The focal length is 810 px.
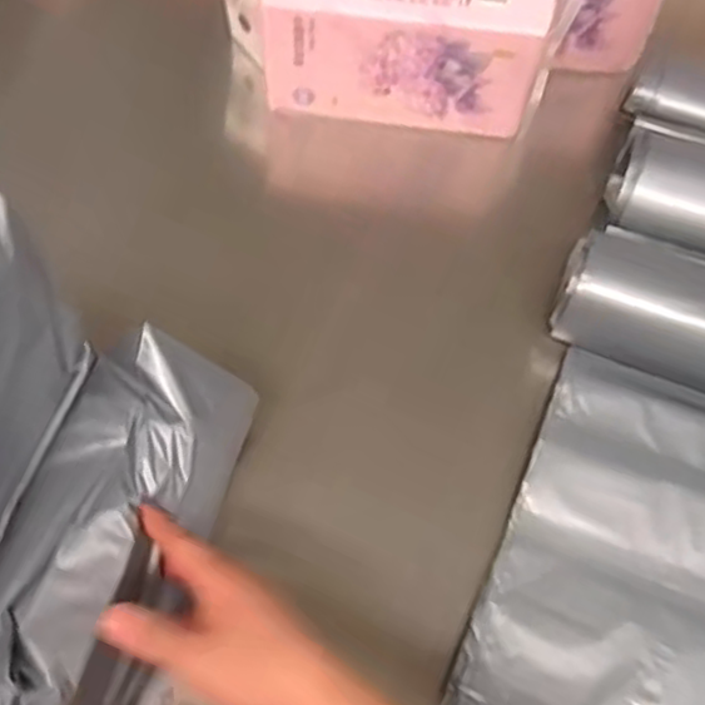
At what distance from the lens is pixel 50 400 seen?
19.96 inches

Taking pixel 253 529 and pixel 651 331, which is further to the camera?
pixel 253 529

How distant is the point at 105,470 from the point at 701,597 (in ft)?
1.460

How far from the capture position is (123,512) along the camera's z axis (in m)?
0.493

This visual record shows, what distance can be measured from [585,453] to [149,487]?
34.4 centimetres

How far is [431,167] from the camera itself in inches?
34.08

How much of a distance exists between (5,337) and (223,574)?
7.18 inches

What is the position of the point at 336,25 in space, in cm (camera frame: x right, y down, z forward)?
(-1.8, -28.0, 72.0)

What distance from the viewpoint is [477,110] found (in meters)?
0.785

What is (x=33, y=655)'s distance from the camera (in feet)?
1.474

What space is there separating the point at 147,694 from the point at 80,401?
0.775 ft

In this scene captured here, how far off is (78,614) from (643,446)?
0.444m

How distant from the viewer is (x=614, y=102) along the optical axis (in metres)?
0.864

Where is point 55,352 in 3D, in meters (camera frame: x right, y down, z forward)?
(-0.189, 0.000, 0.496)

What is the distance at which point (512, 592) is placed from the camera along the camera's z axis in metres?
0.614

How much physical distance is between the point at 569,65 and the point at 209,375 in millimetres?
486

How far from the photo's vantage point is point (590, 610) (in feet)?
2.022

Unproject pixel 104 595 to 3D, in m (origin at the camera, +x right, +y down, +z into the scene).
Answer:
(-0.152, 0.148, 0.475)

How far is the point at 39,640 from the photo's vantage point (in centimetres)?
45.4
